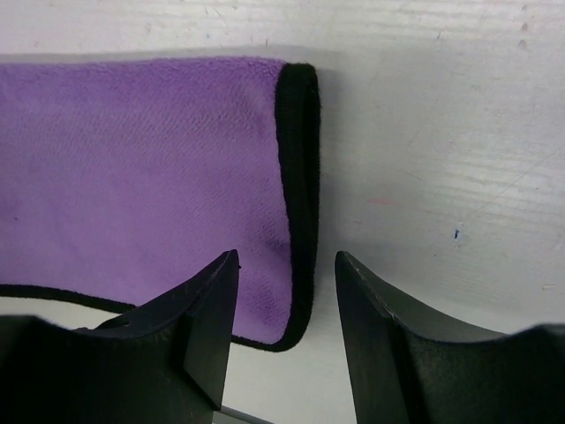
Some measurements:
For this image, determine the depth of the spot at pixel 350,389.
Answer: I'd estimate 7.8 in.
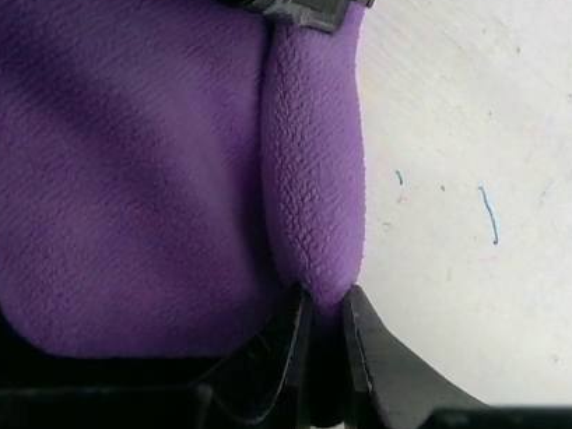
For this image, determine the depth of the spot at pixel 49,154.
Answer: I'd estimate 5.7 in.
